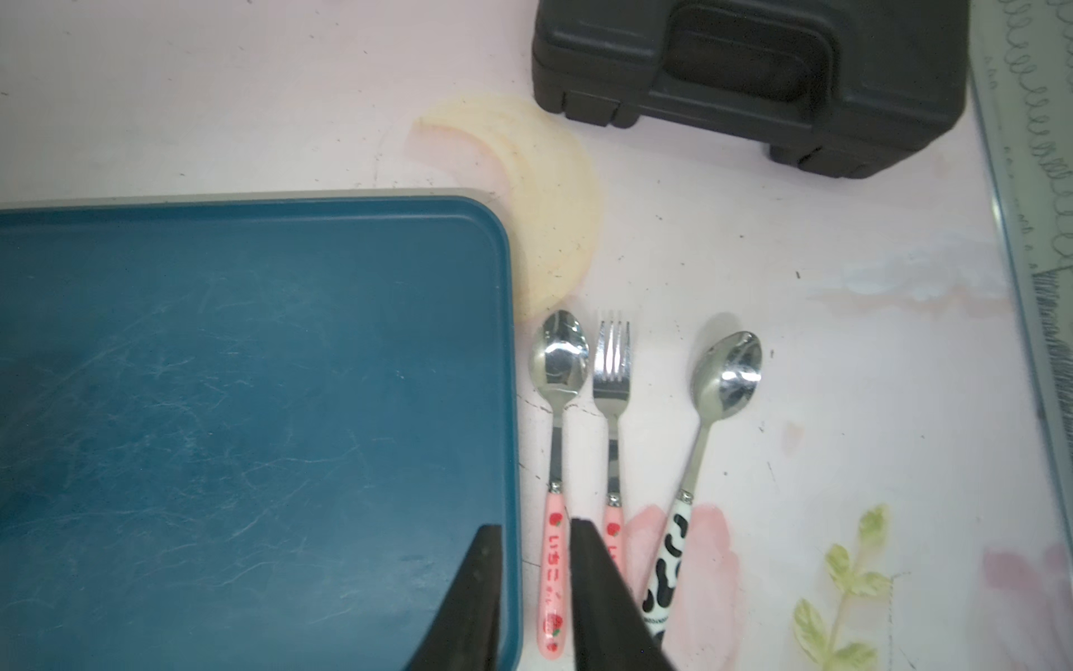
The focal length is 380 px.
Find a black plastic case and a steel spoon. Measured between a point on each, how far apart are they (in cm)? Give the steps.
Black plastic case: at (836, 80), depth ≈ 20.6 cm
Steel spoon: at (728, 367), depth ≈ 22.1 cm
Offset in the image plane ≈ 15.7 cm
Depth offset = 22.1 - 20.6 = 1.5 cm
Straight-line distance = √(offset in the image plane² + depth offset²) = √(15.7² + 1.5²) = 15.8 cm
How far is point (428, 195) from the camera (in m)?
0.249
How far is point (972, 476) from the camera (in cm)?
23.7
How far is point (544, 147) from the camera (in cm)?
25.7
